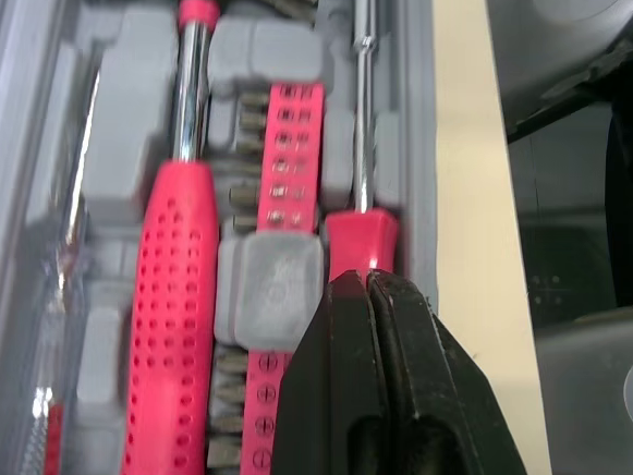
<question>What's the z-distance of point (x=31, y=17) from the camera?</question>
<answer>12 centimetres</answer>
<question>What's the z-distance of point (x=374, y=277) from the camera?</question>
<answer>9 centimetres</answer>
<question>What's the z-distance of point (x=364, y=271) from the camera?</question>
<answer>11 centimetres</answer>
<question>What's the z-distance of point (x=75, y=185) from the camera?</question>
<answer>12 centimetres</answer>
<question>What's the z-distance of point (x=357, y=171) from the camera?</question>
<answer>12 centimetres</answer>
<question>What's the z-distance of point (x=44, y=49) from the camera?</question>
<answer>12 centimetres</answer>
